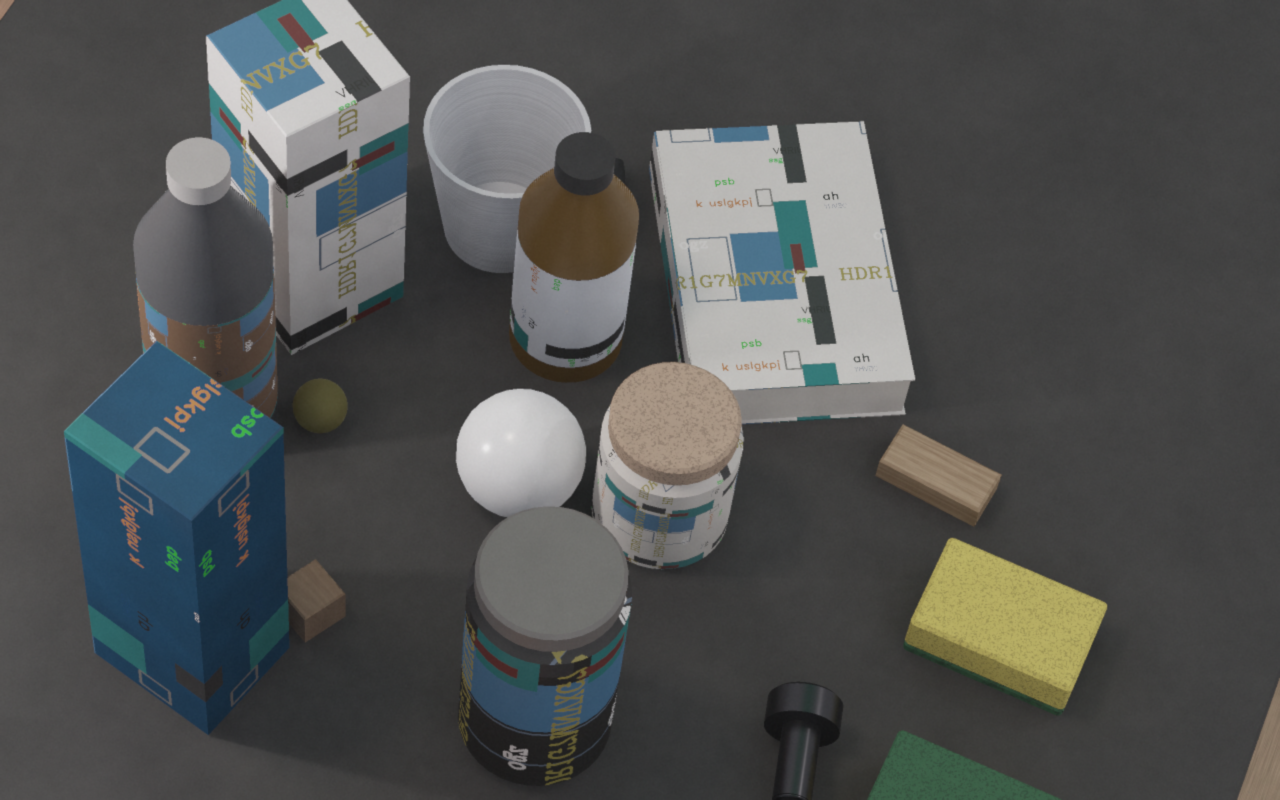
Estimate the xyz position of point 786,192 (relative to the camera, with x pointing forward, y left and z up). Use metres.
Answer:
(1.699, -0.080, 0.114)

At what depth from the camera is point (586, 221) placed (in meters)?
1.56

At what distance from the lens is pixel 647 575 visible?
160.1 centimetres

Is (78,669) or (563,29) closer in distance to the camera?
(78,669)

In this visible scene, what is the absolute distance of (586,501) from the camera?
1.62 meters

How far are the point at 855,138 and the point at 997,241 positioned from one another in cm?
9.9

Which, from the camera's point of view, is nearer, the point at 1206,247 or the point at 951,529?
the point at 951,529

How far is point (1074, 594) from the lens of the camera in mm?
1582

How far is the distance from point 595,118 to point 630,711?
376 millimetres

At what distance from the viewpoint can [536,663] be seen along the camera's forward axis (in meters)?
1.42

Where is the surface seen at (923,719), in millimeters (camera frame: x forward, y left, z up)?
(1569, -143, -161)

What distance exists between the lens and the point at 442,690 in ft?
5.11

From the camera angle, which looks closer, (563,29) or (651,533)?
(651,533)

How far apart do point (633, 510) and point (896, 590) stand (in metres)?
0.15

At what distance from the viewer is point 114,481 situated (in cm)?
138.0

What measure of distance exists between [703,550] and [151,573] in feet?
1.01

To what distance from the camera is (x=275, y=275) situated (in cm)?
161.4
